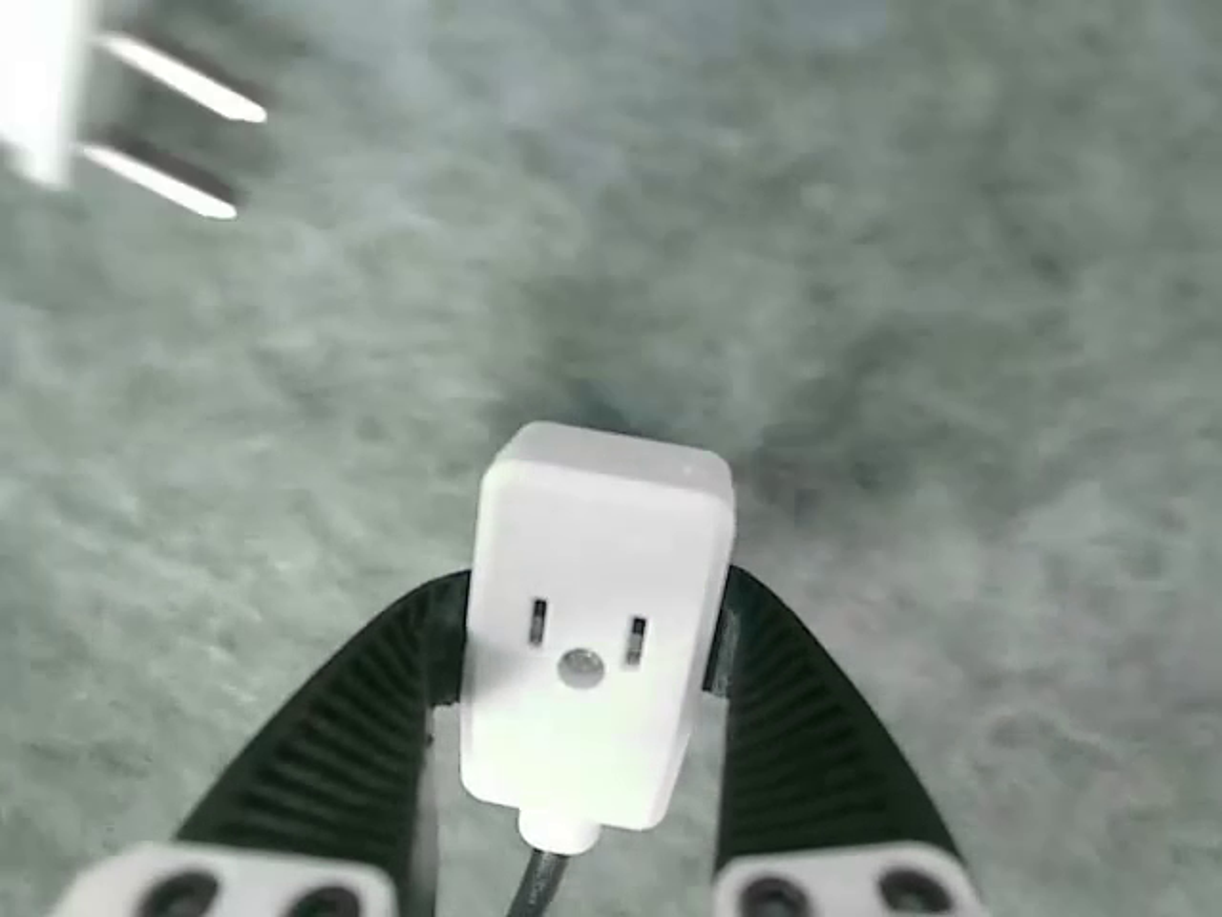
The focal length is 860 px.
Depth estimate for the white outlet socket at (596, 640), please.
11 centimetres.

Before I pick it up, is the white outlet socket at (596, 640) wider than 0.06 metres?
No.

